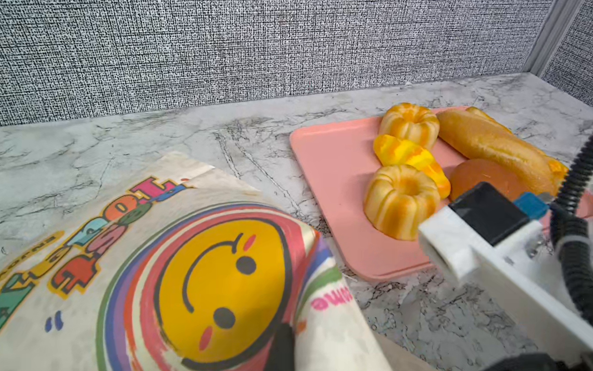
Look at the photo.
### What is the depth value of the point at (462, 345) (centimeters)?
Estimated at 31.0 cm.

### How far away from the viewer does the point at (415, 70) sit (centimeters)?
It's roughly 70.8 cm from the lens.

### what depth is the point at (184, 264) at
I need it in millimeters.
The camera is 130 mm from the point at (184, 264).

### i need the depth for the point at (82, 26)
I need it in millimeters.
468 mm.

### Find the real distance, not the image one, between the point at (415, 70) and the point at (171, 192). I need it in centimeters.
Roughly 68.5 cm in a straight line.

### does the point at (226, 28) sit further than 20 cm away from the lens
Yes

